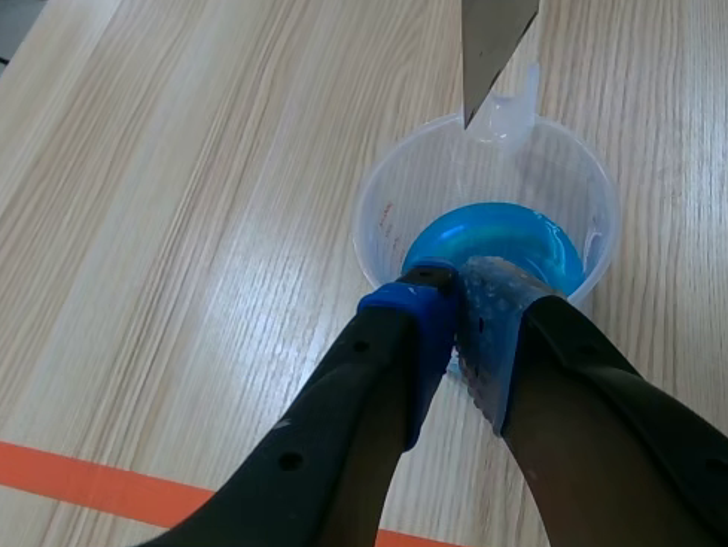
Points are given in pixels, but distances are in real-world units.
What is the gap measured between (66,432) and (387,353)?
0.870ft

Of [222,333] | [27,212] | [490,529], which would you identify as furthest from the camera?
[27,212]

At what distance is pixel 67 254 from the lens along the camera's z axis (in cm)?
35.6

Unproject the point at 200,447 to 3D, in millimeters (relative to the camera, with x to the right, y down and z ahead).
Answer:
(-77, 82, 277)

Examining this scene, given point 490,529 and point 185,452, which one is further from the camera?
point 185,452

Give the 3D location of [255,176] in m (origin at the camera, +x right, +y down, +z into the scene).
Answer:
(-0.063, -0.056, 0.349)

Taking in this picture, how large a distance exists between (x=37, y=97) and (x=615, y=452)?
473 millimetres

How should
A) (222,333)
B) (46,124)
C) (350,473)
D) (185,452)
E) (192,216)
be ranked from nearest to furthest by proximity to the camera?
(350,473), (185,452), (222,333), (192,216), (46,124)

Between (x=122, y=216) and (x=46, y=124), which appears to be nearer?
(x=122, y=216)

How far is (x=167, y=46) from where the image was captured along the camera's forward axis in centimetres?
42.7

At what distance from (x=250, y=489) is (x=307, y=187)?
0.280 m

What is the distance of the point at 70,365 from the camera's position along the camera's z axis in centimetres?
31.7

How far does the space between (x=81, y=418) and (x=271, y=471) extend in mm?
272

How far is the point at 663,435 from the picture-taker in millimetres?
69

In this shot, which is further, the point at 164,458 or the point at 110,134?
the point at 110,134

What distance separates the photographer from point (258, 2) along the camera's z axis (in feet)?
1.399

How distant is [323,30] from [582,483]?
1.215 ft

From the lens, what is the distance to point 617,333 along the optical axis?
254mm

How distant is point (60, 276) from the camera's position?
34.9cm

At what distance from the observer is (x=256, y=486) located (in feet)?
0.216

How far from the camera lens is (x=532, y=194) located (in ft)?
0.777

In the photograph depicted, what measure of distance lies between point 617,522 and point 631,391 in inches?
0.69

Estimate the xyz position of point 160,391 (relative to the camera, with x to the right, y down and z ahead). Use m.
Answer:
(-0.101, 0.059, 0.297)
